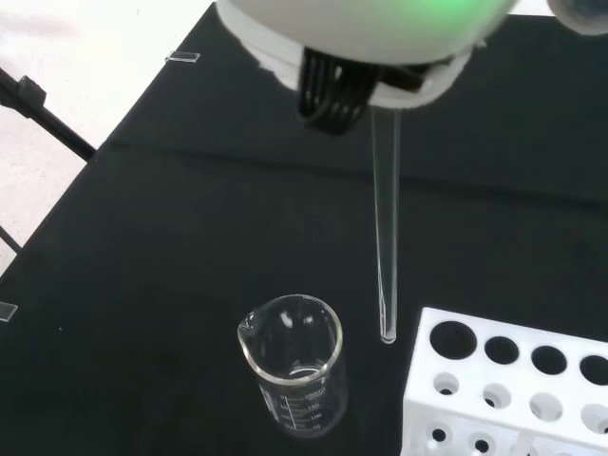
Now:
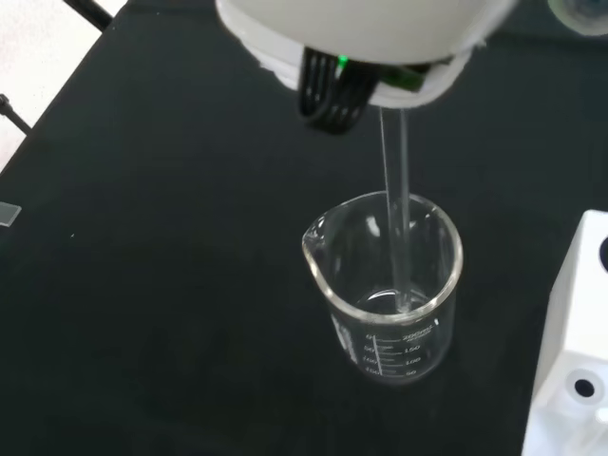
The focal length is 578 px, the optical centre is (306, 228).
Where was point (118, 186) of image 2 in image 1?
[97, 289]
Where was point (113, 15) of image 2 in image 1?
[94, 150]
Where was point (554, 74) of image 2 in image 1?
[428, 205]
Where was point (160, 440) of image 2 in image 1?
out of view
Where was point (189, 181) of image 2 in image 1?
[154, 285]
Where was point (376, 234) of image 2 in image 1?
[289, 325]
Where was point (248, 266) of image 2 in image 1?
[199, 351]
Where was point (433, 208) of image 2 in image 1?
[325, 307]
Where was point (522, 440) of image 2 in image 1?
out of view
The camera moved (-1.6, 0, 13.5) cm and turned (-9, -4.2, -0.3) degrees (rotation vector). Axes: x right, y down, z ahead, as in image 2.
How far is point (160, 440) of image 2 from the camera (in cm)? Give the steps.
Match in image 1: out of view, so can't triangulate
Depth ≈ 33.2 cm
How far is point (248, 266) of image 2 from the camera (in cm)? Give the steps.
Match in image 1: (199, 351)
Lens distortion: small
Without the rotation = (199, 351) rotated by (9, 4.2, 0.3) degrees = (244, 257)
Disparity in y = 257 - 266 = -9 px, too small to triangulate
Depth ≈ 38.5 cm
